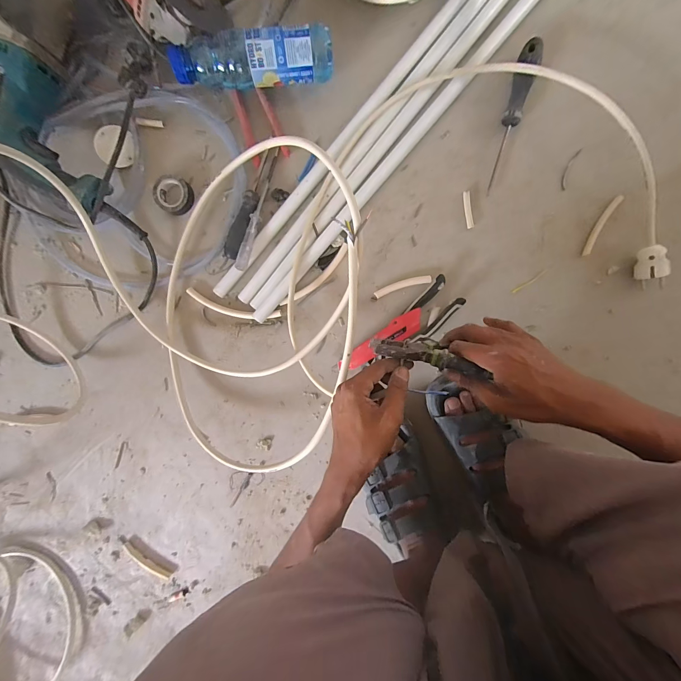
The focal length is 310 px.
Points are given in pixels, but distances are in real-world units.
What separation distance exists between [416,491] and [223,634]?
0.366 metres

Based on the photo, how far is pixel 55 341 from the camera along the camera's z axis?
53.7cm

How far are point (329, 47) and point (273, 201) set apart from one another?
0.209m

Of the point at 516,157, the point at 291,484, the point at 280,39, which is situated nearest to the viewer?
the point at 280,39

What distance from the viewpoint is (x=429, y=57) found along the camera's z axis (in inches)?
17.17

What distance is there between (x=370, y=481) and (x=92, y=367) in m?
0.503

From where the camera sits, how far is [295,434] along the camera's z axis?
523mm

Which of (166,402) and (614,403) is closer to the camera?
(614,403)

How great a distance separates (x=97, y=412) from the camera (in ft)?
1.807

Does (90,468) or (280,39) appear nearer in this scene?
(280,39)

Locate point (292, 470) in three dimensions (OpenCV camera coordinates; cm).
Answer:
(-8.1, 21.9, 52.9)

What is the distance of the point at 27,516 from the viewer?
57.7cm

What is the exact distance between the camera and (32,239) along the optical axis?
1.726 ft

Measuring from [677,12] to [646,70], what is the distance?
8.1 centimetres

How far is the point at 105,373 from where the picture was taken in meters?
0.541

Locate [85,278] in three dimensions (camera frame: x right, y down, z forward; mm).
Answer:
(-427, -105, 526)

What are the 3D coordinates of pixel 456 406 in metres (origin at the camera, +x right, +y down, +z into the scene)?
(0.171, 0.098, 0.463)

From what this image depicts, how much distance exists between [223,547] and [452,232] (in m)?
0.649

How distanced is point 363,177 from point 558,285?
32.9cm

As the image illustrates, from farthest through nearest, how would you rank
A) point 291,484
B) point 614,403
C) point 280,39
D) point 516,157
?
1. point 291,484
2. point 516,157
3. point 280,39
4. point 614,403

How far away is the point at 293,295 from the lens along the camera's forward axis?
0.468 meters

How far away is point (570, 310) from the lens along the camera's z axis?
0.460 meters

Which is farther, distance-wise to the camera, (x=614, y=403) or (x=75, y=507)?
(x=75, y=507)
